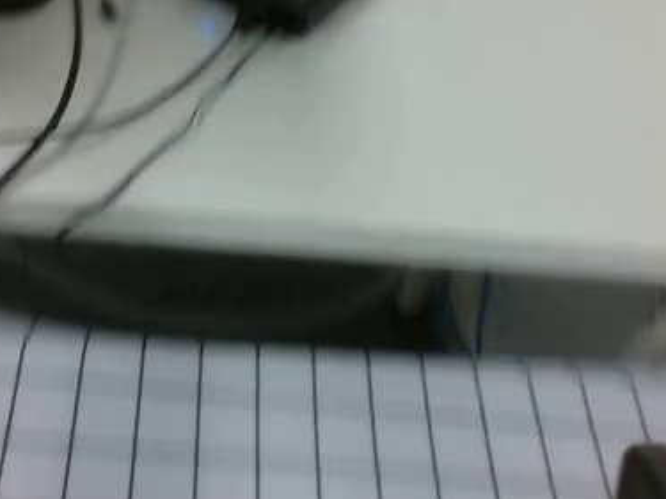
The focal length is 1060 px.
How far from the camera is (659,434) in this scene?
726 millimetres

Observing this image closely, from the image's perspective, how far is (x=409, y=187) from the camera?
2.471 feet

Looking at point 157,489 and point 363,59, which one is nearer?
point 157,489

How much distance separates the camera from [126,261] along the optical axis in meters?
0.712

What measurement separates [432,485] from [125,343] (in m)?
0.209

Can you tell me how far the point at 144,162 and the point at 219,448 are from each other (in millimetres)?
197

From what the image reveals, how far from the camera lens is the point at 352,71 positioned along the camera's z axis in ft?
2.657

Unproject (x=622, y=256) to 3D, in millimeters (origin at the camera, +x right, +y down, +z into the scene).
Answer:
(204, 5, 776)

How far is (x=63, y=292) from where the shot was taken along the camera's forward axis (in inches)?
27.51

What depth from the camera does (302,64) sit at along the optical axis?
80.1 centimetres

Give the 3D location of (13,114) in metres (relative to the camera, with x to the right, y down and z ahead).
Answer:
(-0.212, -0.090, 0.697)

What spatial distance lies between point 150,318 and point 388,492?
0.625 feet

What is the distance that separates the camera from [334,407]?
0.677 meters

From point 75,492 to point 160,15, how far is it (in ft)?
1.224

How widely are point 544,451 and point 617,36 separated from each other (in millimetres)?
396

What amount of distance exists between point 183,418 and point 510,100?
368 mm

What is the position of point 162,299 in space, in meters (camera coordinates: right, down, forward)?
(-0.115, 0.034, 0.715)

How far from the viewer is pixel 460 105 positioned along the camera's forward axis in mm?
819

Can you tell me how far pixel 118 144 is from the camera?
2.323 ft
